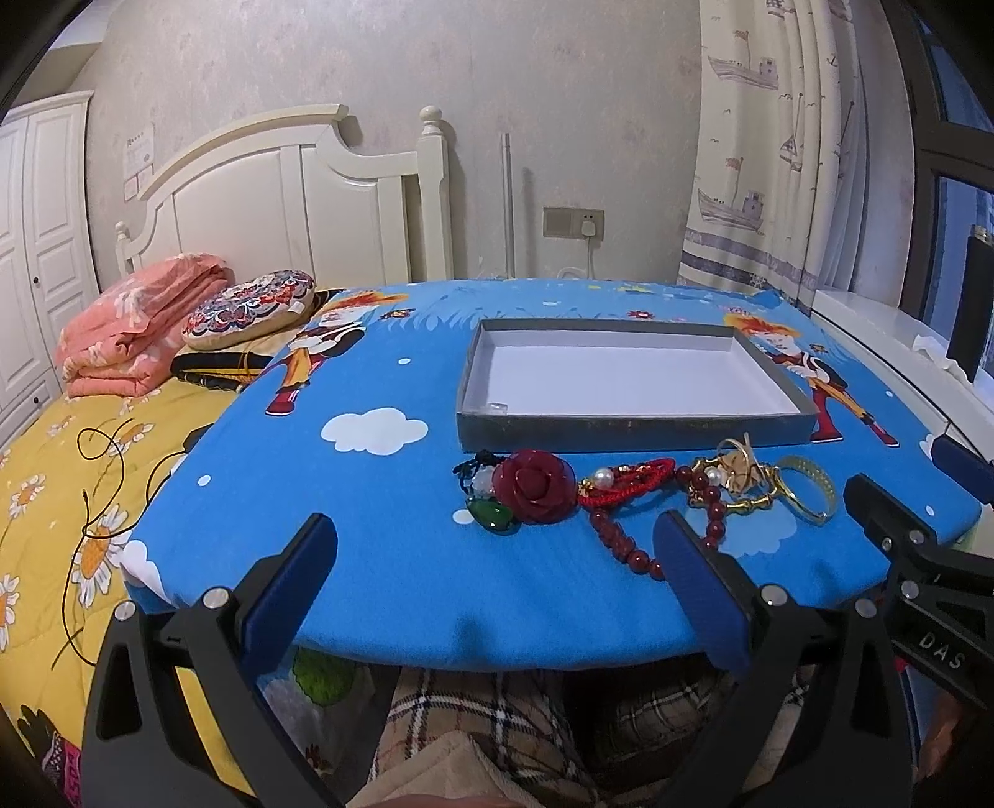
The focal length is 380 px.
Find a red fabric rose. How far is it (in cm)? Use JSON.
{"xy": [536, 483], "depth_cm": 20.5}
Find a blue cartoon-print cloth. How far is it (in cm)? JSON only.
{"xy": [346, 430], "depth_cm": 29.0}
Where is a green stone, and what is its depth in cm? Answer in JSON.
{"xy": [491, 514], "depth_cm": 20.7}
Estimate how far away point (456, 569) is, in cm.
18.6
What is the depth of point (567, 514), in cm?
21.4
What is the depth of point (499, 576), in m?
0.182
